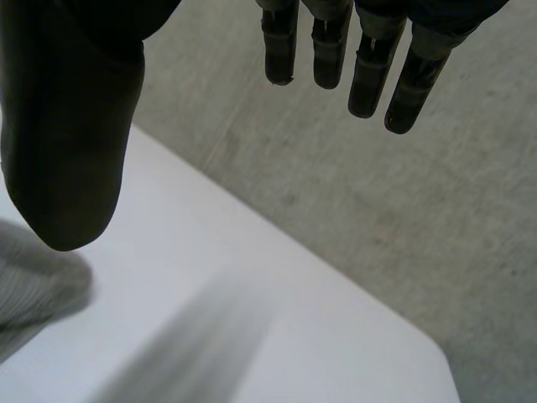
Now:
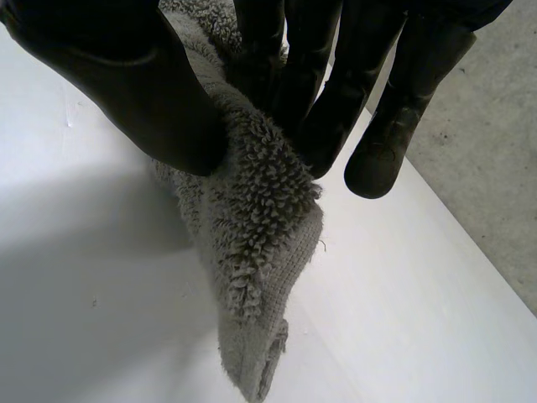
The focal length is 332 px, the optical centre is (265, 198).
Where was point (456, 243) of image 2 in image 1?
[322, 292]
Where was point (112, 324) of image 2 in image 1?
out of view
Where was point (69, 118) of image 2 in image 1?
out of view
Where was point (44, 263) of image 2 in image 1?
out of view
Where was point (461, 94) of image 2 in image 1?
[291, 162]
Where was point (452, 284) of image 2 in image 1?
[315, 347]
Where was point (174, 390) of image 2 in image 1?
out of view
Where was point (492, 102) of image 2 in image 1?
[315, 164]
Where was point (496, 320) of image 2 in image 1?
[361, 354]
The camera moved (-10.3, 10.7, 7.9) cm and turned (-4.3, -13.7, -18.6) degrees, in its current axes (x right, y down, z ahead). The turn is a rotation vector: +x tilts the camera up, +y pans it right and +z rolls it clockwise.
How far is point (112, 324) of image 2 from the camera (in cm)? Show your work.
In image 1: out of view, so can't triangulate
Estimated depth ≈ 11.7 cm
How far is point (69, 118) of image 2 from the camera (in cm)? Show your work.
In image 1: out of view, so can't triangulate
Estimated depth ≈ 16.1 cm
